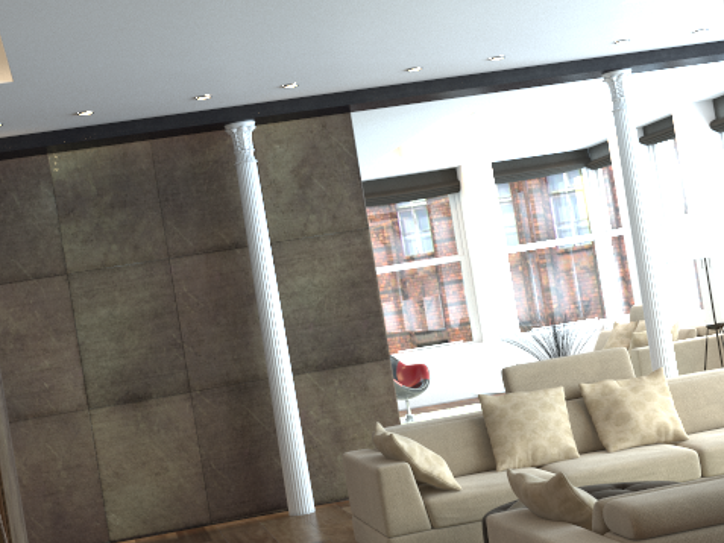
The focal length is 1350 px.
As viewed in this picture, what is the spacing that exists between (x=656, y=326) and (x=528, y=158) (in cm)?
783

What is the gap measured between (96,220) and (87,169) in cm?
39

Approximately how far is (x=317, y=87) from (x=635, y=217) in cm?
272

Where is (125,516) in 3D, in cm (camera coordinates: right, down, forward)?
(-174, 180, 979)

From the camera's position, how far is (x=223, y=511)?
9.94 metres

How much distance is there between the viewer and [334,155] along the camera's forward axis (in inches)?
403

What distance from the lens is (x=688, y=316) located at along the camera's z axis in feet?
52.6

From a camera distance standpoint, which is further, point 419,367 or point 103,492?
point 419,367

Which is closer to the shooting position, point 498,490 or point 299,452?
point 498,490

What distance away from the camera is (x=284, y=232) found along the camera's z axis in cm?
1013

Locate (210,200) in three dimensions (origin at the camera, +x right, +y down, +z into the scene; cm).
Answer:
(-114, -53, 1004)

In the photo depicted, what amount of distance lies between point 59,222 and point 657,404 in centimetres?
453

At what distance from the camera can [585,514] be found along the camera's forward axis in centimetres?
469

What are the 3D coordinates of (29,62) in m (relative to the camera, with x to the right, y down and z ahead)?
(-1.76, -1.11, 7.10)

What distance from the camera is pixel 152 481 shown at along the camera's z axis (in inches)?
387

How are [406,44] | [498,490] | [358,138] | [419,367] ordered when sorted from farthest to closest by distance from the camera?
[419,367]
[358,138]
[406,44]
[498,490]

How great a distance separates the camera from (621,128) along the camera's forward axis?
10421 mm

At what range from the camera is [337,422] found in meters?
10.1

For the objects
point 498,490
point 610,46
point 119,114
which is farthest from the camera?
point 610,46

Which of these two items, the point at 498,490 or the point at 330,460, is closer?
the point at 498,490

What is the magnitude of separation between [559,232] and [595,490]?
11612 mm

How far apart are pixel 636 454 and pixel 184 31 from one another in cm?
337

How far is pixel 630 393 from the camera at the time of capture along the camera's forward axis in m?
7.88
